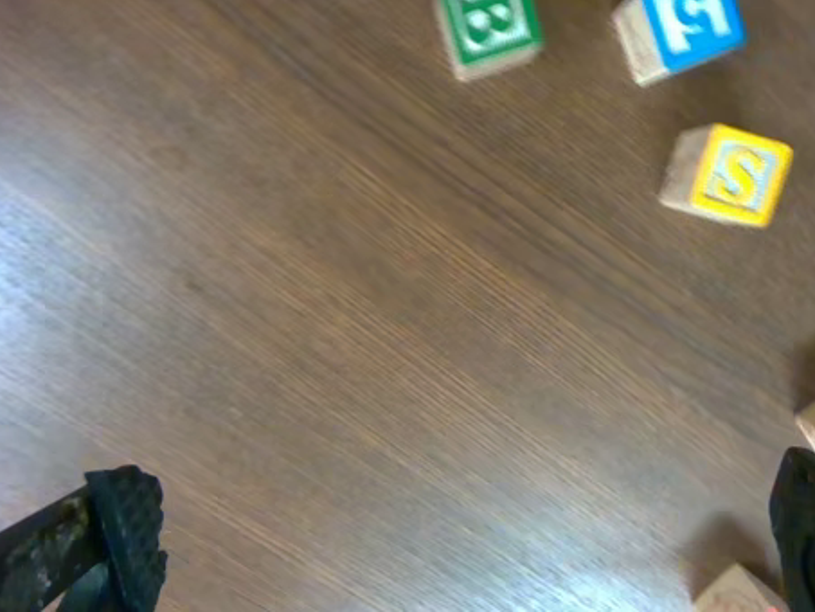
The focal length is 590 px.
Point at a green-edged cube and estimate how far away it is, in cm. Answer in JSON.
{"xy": [486, 8], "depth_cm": 20.2}
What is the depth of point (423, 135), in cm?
23.9
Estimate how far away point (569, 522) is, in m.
0.267
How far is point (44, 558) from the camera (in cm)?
7.3
